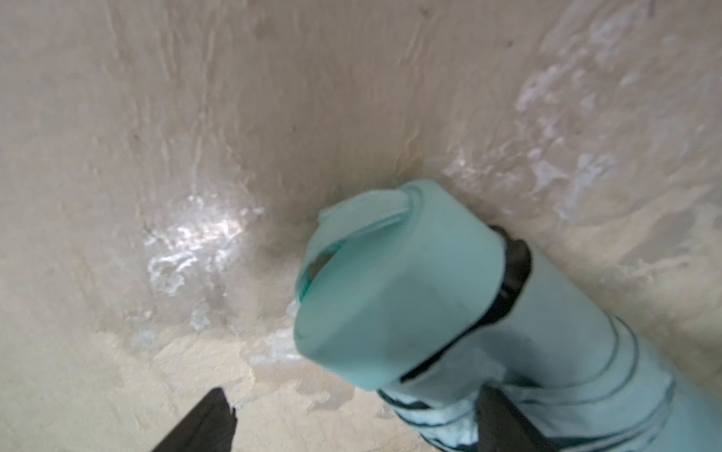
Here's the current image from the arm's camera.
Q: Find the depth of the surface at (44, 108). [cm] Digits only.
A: 7.6
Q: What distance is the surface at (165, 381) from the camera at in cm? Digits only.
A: 12.2
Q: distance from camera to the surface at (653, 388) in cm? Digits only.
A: 9.0
